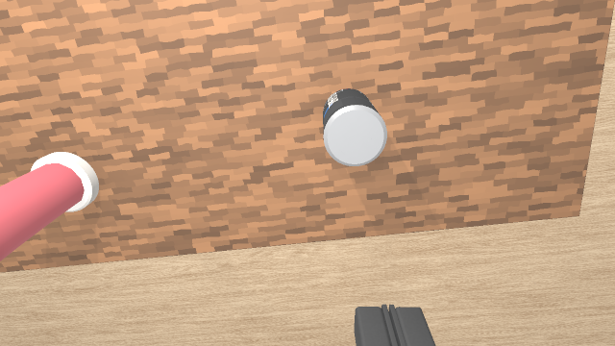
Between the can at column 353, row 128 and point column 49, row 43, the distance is 0.41 metres.
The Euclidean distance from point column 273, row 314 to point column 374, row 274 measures 0.45 metres.
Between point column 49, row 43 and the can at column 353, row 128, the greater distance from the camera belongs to point column 49, row 43.
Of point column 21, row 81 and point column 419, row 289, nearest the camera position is point column 21, row 81.
